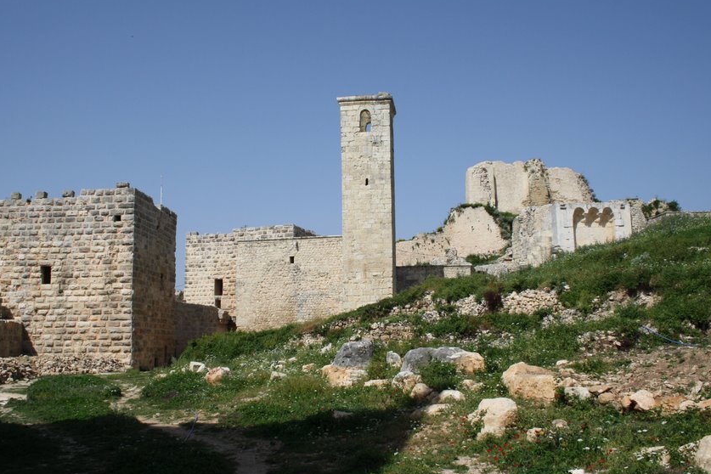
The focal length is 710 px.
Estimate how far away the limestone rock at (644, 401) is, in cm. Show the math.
Edge pixels: (630, 400), (656, 400)
Actual size ≈ 32.0 cm
Apparent size = 656 - 630 = 26 px
Distance from the camera = focal length · actual size / apparent size = 710 · 32.0 / 26 = 873.8 cm
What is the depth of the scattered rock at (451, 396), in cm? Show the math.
Edge pixels: (437, 398), (464, 395)
Actual size ≈ 38.7 cm
Apparent size = √((464 - 437)² + (398 - 395)²) = 27 px
Distance from the camera = focal length · actual size / apparent size = 710 · 38.7 / 27 = 1017.7 cm
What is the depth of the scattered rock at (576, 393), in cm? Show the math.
Edge pixels: (563, 389), (591, 396)
Actual size ≈ 38.5 cm
Apparent size = √((591 - 563)² + (396 - 389)²) = 29 px
Distance from the camera = focal length · actual size / apparent size = 710 · 38.5 / 29 = 942.6 cm
